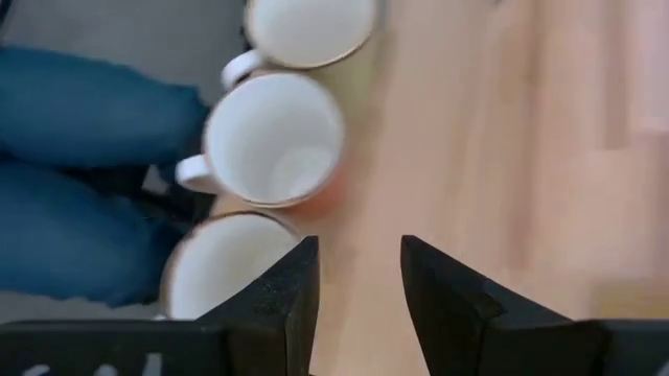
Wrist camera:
If the screen darkens row by row starting at the top, which of the orange-rimmed mug located at (270, 160) or the handle located at (249, 61) goes dark first?
Options: the orange-rimmed mug | the handle
Answer: the handle
If y coordinates were measured upward from the bottom edge of the photo, which of the orange-rimmed mug located at (270, 160) or the handle located at (249, 61) would have the smaller y?
Options: the handle | the orange-rimmed mug
Answer: the orange-rimmed mug
Fill the blank with right or left so the sentence is correct for the camera view: 'The gripper is not to the ___ of the handle located at (249, 61).'
Options: right | left
Answer: left
